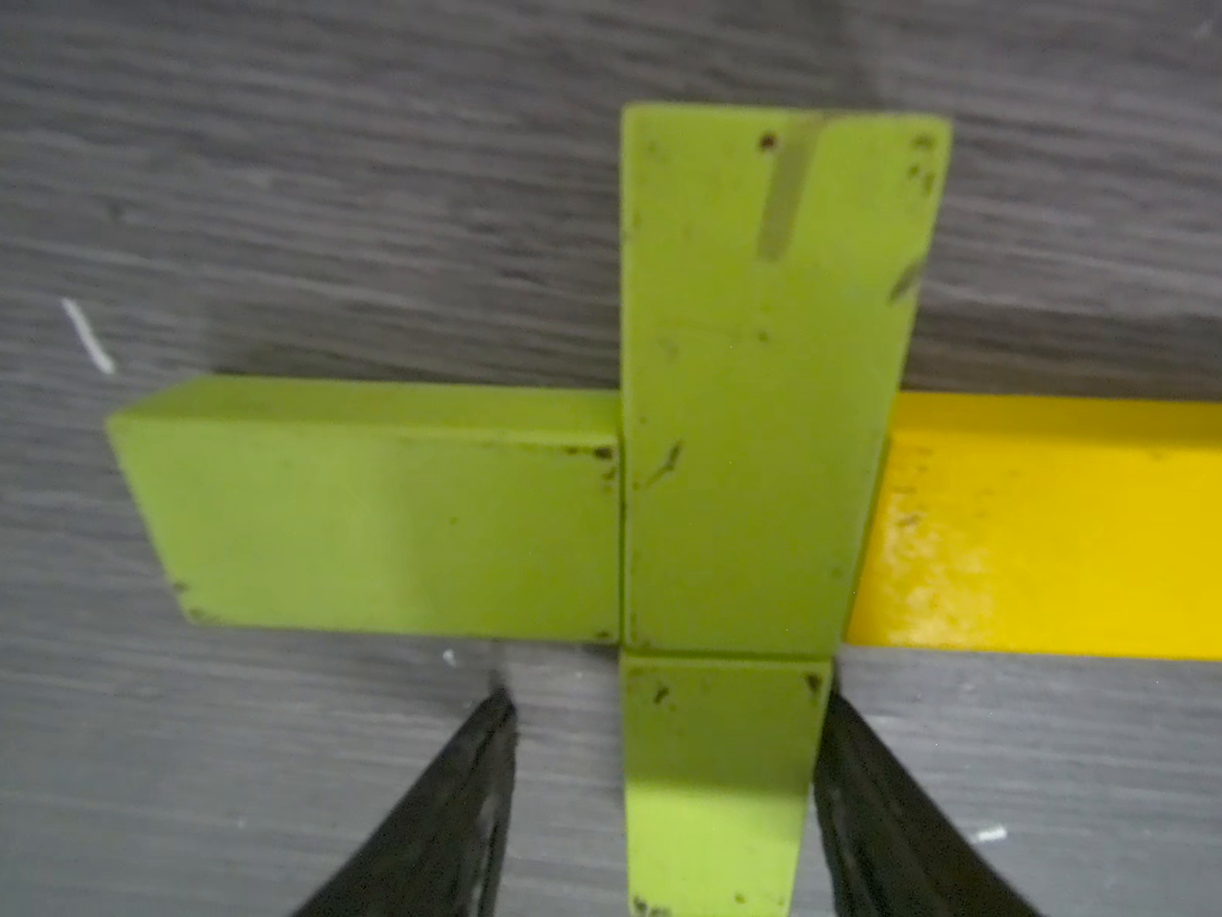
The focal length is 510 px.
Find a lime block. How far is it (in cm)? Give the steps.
Position in the image: (720, 778)
Endpoints: (626, 784), (810, 790)
Apparent span = √((810 - 626)² + (790 - 784)²) = 184 px
Physical span ≈ 2.8 cm
Depth = focal length · physical span / apparent span = 510 · 2.8 / 184 = 7.8 cm
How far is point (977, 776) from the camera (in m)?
0.098
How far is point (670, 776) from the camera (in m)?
0.077
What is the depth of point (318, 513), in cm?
6.1
